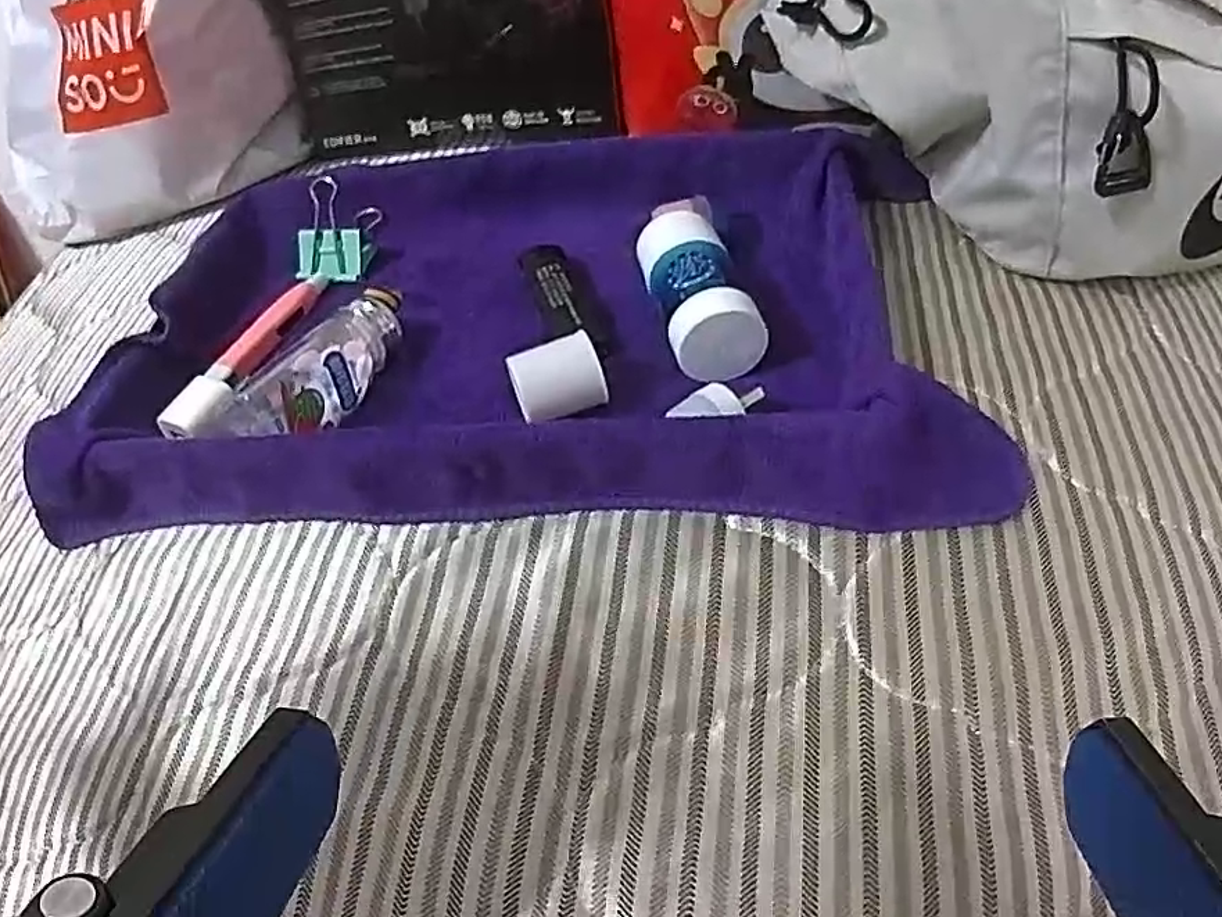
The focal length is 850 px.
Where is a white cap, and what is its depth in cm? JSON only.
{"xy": [559, 378], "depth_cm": 30.5}
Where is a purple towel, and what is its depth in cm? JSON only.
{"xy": [852, 440], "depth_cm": 26.7}
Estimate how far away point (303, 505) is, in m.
0.30
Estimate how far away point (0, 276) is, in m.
0.66
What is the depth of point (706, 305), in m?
0.31
